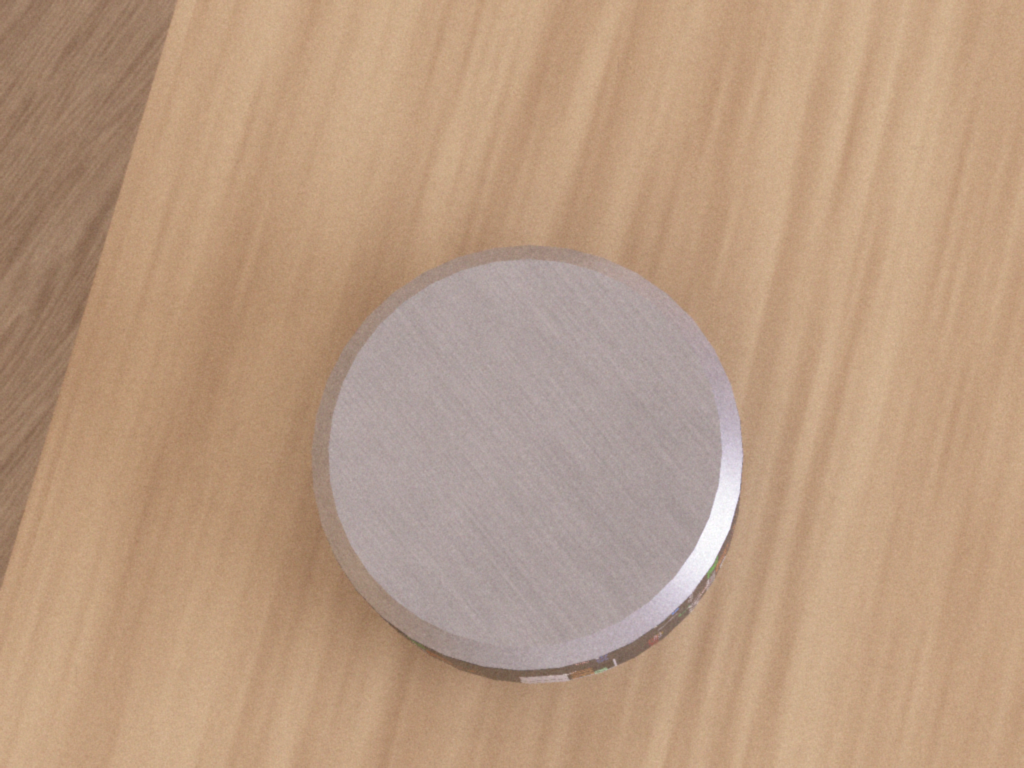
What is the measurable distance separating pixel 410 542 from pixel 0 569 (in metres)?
1.62

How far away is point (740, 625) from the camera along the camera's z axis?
498 mm

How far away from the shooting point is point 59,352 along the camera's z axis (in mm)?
2069

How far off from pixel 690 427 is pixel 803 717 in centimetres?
6.7

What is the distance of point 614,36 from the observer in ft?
1.73

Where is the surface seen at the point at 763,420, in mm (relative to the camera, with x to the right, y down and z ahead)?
(52, 8, 507)

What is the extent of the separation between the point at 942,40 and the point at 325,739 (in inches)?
7.79

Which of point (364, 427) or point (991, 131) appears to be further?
point (991, 131)

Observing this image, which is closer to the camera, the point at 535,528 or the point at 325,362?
the point at 535,528

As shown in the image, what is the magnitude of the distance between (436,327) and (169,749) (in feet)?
0.34

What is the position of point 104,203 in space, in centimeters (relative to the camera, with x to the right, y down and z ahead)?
(-35.1, -15.6, 209.5)

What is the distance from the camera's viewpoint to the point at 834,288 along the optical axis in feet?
1.68

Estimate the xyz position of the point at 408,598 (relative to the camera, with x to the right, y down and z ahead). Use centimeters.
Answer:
(-2.0, 4.1, 46.9)

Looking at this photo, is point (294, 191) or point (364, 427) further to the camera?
point (294, 191)

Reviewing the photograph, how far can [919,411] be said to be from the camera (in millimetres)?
504

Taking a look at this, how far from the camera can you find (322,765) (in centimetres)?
49.8

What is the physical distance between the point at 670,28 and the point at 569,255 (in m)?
0.07

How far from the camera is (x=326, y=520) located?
1.563 ft

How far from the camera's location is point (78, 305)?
6.814ft

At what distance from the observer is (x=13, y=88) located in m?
2.12

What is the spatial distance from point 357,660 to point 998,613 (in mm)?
132
